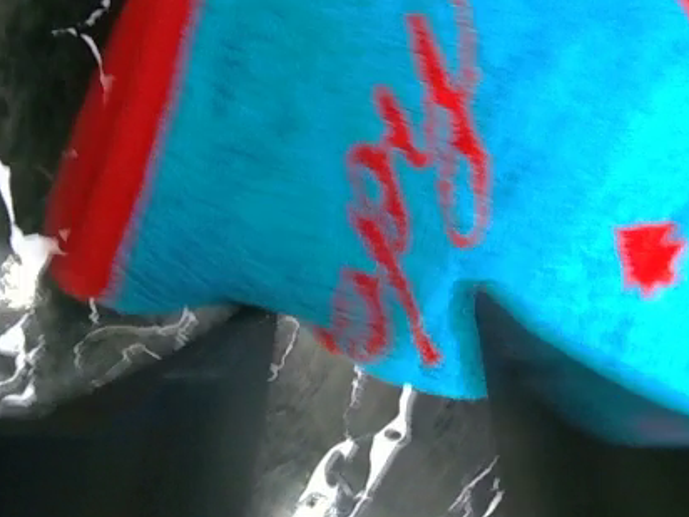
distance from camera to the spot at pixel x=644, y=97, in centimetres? Approximately 16.4 centimetres.
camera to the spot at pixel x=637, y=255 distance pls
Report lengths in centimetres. Estimated at 19.3 centimetres.
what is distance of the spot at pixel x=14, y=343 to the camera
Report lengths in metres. Depth: 0.134 metres.
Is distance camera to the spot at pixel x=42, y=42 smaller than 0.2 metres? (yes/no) Yes
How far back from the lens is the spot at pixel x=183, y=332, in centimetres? Around 15.0 centimetres.
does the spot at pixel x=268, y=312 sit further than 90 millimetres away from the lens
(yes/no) Yes
